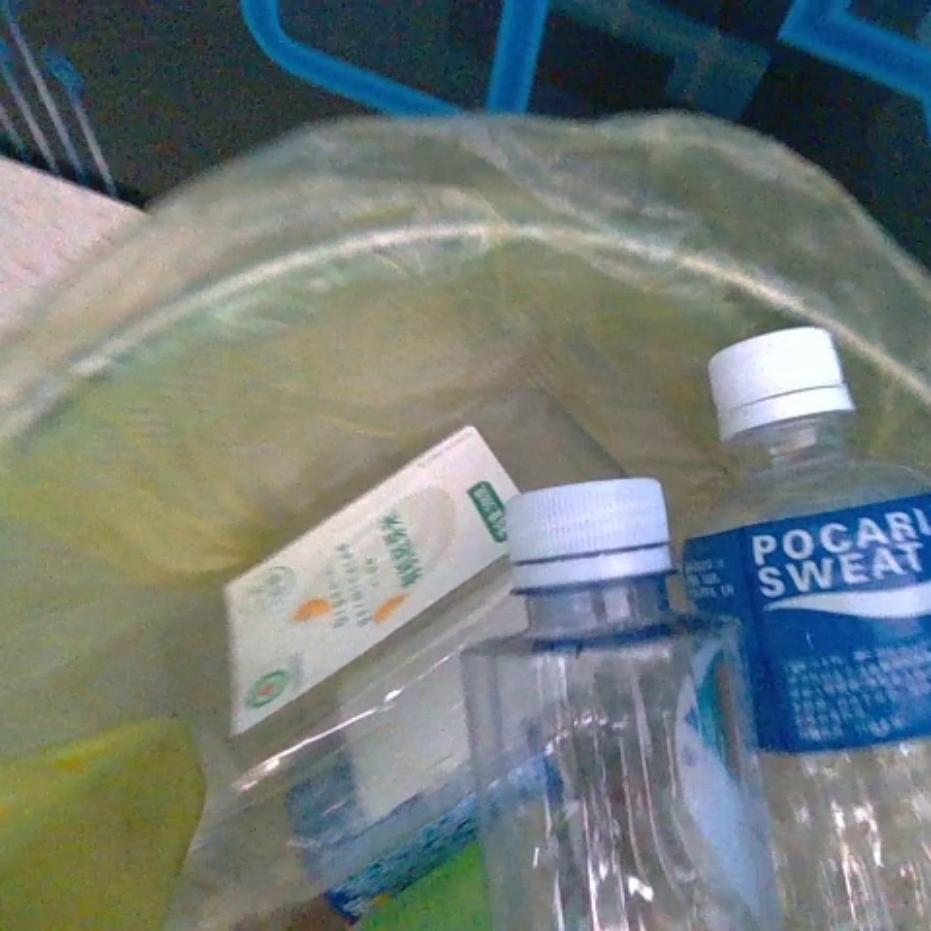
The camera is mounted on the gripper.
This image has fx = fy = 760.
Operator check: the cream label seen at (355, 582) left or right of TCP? My answer: left.
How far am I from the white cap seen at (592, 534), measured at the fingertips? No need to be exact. 6 cm in a straight line.
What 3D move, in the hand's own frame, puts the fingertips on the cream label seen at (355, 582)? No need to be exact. It's 6 cm left, 4 cm down and 10 cm forward.
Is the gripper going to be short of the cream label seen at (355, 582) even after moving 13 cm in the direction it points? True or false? False.
